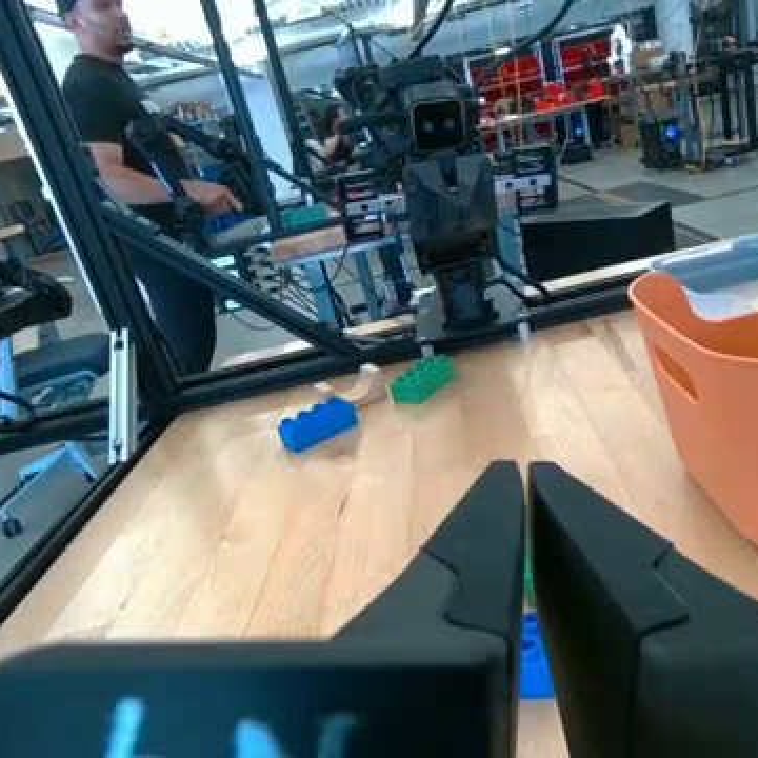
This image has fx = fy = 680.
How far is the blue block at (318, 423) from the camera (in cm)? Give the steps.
True size ~ 6.6 cm
Edges: (283, 439), (352, 408)
Size in pixels = sqrt((352 - 283)**2 + (439 - 408)**2) = 76 px
Depth = focal length * true size / size in pixels = 680 * 6.6 / 76 = 59.1 cm
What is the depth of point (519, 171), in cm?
61.4
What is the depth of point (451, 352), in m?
0.731
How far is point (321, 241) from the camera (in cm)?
193.7
